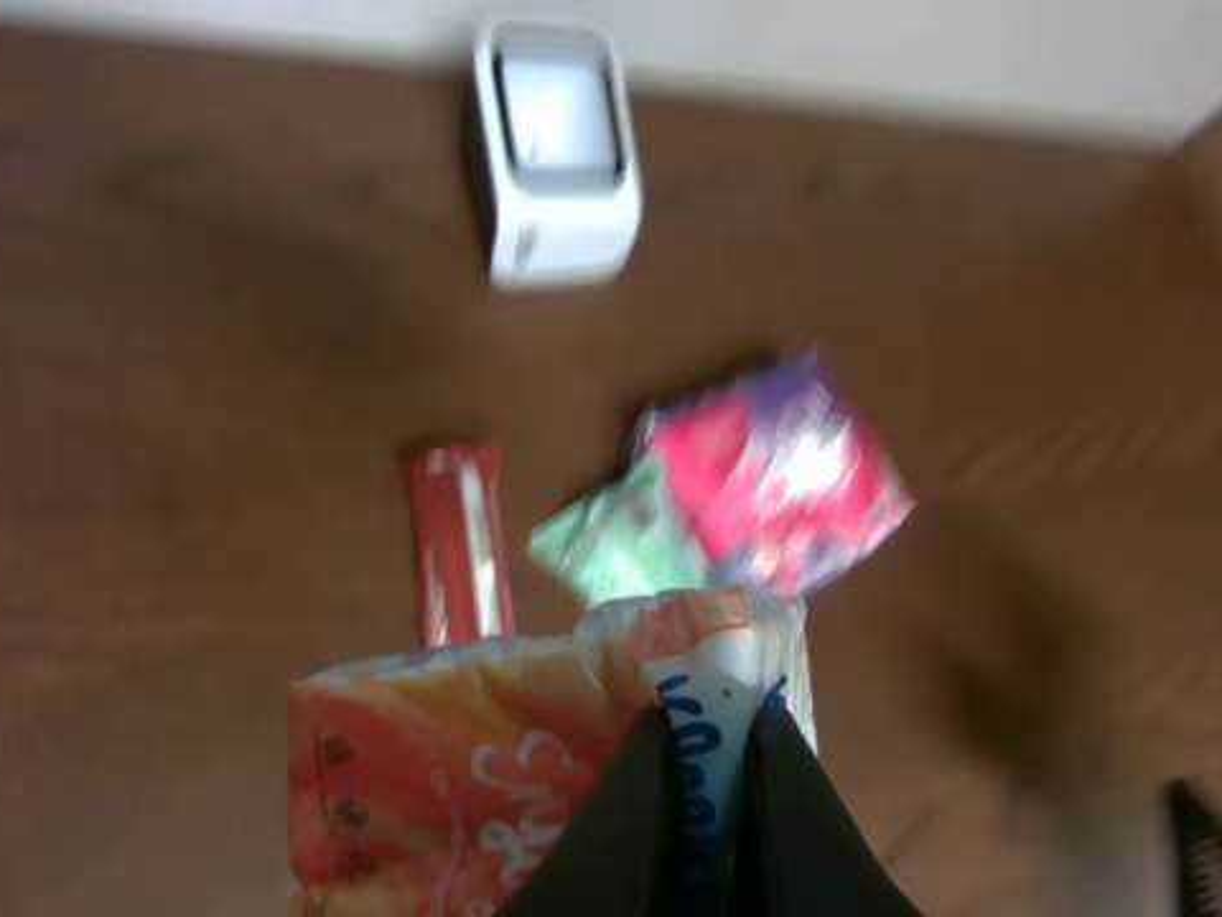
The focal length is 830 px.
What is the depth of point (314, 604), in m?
0.40
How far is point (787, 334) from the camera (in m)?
0.58
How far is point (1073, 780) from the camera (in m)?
0.55
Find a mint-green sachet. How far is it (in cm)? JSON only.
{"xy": [612, 546], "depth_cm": 43.1}
